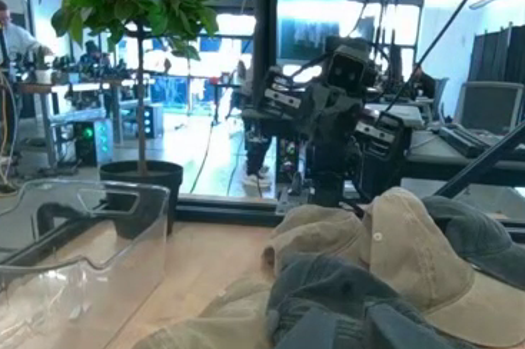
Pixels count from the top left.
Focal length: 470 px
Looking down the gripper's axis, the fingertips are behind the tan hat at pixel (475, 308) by 34.4 centimeters.
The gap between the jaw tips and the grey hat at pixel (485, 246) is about 44.8 centimeters.
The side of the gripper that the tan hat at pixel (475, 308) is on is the right.
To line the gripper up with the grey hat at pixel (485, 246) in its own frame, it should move 19.1 centimeters right and 13.2 centimeters down.
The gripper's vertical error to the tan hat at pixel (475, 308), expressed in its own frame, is 18.7 centimeters down.
